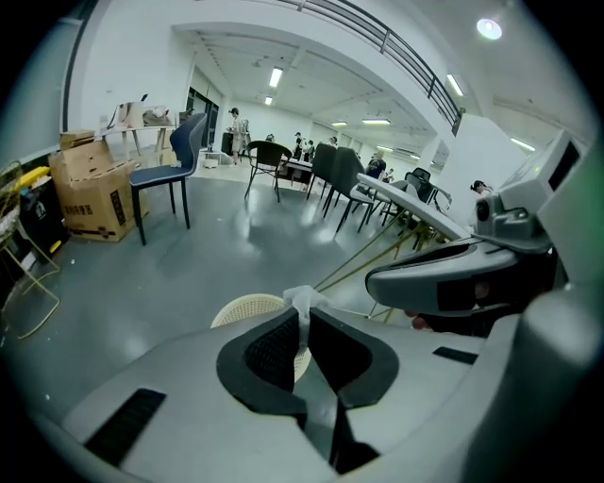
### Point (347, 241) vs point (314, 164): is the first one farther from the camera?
nope

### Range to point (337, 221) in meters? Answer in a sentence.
The range from the camera to point (337, 221) is 1.85 m.

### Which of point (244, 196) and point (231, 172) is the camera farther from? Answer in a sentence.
Comparing point (231, 172) and point (244, 196), the more distant object is point (231, 172).

